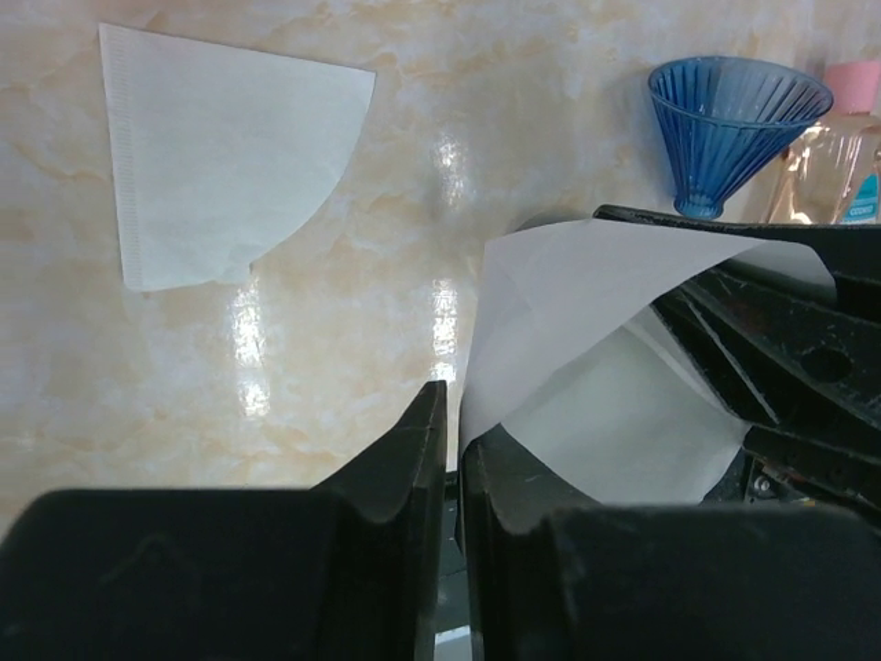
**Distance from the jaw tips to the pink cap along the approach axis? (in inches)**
10.4 inches.

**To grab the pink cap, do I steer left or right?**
Right.

